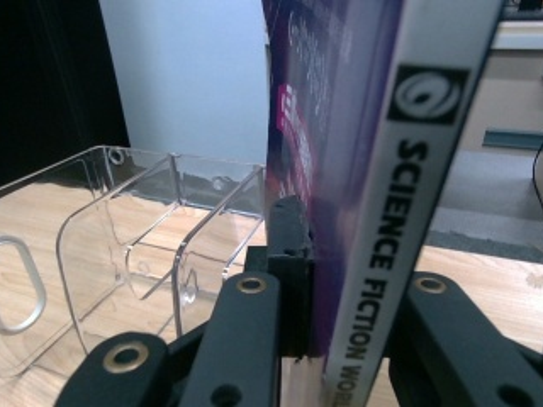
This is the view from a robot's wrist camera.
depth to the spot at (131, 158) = 0.317 meters
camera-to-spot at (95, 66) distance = 1.580 meters
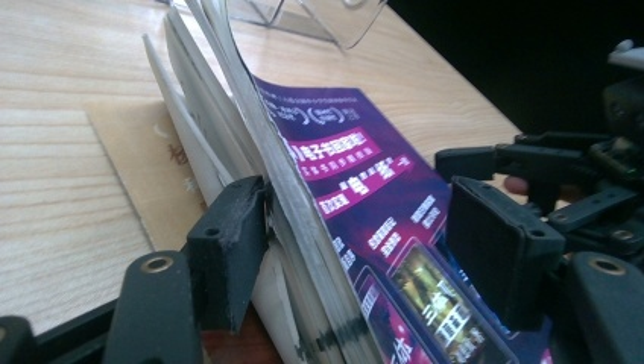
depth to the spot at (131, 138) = 0.136 meters
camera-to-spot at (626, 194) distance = 0.157 meters
